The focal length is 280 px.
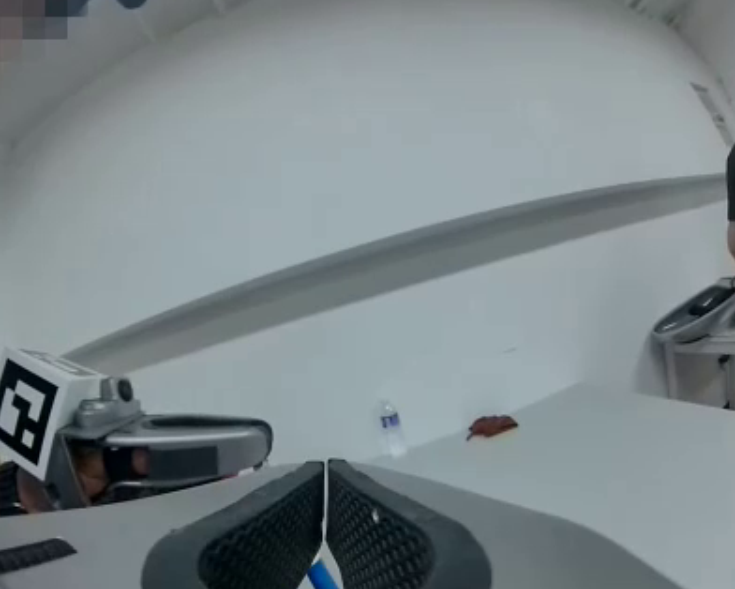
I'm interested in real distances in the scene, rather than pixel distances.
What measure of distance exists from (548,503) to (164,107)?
1717mm

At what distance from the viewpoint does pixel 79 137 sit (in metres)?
0.84

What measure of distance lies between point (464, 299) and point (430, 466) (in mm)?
552

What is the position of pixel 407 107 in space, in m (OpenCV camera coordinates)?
(0.156, -0.645, 0.914)

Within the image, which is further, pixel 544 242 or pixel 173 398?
pixel 544 242

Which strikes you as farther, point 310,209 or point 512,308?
point 512,308

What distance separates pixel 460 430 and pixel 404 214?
2.457ft

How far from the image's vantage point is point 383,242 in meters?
0.89

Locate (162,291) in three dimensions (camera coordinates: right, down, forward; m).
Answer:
(-0.659, -0.021, 0.769)

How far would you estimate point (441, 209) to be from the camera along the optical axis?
0.87m

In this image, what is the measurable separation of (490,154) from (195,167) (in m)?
1.00

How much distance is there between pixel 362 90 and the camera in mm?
908

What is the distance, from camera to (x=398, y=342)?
0.94 metres

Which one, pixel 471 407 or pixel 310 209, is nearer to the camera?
pixel 310 209

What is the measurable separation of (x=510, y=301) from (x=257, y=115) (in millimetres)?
1101

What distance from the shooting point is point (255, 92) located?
2.903 ft

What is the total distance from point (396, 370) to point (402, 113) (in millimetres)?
871

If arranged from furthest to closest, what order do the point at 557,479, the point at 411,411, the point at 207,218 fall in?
the point at 411,411
the point at 207,218
the point at 557,479

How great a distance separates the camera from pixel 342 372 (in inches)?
36.22

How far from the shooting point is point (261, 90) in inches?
34.88

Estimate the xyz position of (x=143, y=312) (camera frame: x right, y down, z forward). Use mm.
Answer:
(-735, 46, 756)

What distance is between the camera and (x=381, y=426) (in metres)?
0.91

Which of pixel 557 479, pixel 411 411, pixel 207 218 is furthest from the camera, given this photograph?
pixel 411 411
